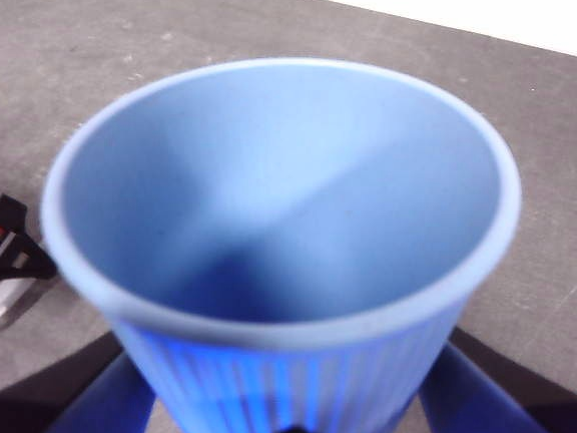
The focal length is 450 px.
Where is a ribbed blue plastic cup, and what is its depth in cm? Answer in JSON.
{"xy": [281, 229], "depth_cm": 12.9}
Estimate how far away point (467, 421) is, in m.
0.10
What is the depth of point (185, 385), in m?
0.07
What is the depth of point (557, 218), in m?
0.44
